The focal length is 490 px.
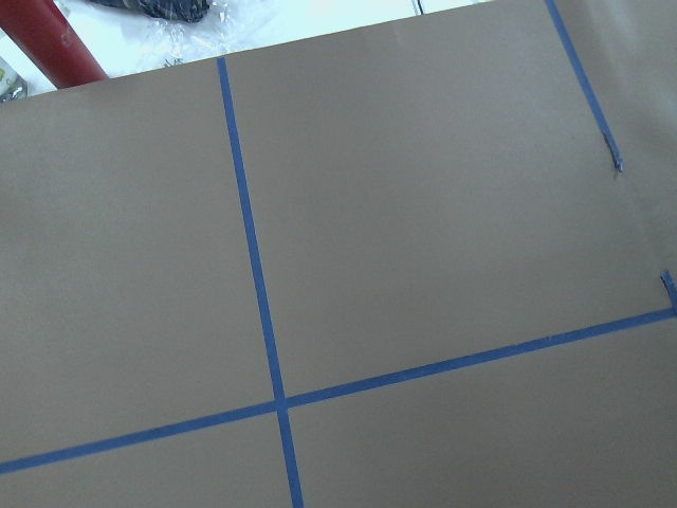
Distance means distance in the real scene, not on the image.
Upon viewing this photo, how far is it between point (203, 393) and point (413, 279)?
0.233m

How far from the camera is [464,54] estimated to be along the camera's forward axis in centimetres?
57.5

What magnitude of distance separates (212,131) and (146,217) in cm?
12.0

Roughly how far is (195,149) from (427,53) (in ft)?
0.955

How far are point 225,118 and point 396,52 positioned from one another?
0.699 feet

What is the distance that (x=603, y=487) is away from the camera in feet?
1.453

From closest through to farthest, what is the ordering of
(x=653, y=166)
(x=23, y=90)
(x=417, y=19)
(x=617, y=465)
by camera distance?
(x=617, y=465) < (x=653, y=166) < (x=417, y=19) < (x=23, y=90)

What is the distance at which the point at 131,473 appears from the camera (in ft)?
1.489

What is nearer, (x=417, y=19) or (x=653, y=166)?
(x=653, y=166)

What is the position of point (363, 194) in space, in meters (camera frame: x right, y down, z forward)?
(0.026, -0.067, 0.528)

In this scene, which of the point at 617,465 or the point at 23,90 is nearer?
the point at 617,465

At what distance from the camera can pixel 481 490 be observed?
1.457ft

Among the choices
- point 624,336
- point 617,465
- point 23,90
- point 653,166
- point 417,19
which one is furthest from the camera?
point 23,90

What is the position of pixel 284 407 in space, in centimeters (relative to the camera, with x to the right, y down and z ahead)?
(-5.2, 14.3, 46.7)

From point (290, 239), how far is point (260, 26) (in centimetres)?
37.5

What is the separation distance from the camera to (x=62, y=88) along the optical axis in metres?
0.618

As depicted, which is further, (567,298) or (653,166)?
(653,166)

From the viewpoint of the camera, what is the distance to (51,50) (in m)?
0.573

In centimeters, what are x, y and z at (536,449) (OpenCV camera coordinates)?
(18.2, 17.7, 45.3)

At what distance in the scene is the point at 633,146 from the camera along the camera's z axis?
53.7 centimetres

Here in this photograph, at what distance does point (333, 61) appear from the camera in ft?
1.889

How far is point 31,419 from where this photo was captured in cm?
46.9
